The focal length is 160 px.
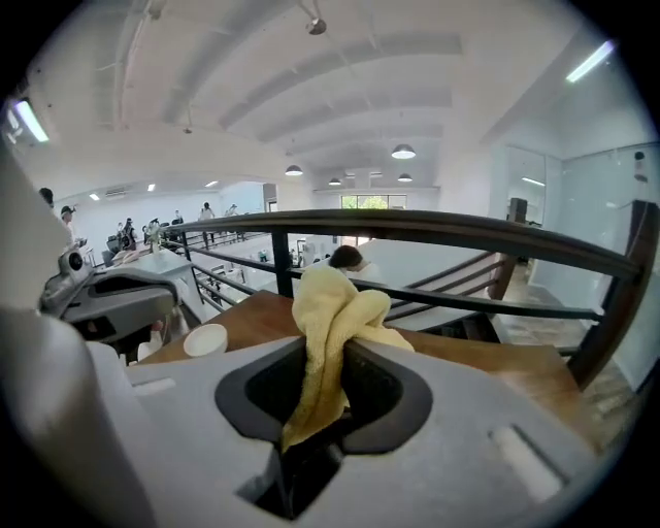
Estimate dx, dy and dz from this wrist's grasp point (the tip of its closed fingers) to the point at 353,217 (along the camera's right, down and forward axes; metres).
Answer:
(0.076, -0.172, 0.303)

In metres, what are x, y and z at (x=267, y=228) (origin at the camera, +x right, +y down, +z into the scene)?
(-0.232, -0.127, 0.579)

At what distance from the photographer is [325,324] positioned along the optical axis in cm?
9.4

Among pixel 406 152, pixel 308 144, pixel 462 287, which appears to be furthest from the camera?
pixel 308 144

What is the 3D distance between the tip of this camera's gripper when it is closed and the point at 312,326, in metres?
0.019

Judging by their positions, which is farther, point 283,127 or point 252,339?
point 283,127

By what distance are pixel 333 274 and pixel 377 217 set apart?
1.050 feet

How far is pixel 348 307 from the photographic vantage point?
0.334 feet

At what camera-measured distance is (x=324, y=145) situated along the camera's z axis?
4464 mm

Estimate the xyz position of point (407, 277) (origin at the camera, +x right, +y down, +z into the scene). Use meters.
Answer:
(0.966, 0.201, 1.754)

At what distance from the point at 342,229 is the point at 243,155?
5.415m

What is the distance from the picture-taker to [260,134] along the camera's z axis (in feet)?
11.983

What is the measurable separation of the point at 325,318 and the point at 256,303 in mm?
466

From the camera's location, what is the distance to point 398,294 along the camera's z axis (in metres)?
0.436

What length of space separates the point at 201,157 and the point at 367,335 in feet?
17.743

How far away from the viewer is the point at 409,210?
34.5 cm

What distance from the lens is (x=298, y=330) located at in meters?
0.375

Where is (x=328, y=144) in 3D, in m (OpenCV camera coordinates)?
(0.034, -3.784, 4.406)

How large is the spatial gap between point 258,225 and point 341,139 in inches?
198.57

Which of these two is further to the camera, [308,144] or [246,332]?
[308,144]

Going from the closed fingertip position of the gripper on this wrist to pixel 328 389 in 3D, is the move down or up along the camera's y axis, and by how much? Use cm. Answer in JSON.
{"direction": "down", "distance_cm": 3.3}

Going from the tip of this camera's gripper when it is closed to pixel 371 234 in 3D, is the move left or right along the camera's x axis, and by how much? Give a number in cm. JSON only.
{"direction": "right", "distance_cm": 12.6}

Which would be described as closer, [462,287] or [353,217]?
[353,217]

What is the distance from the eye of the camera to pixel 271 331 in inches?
14.50

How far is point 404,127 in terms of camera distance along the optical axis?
3.131 meters

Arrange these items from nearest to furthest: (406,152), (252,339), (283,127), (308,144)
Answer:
(252,339) → (406,152) → (283,127) → (308,144)

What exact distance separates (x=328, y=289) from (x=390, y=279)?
1.924m
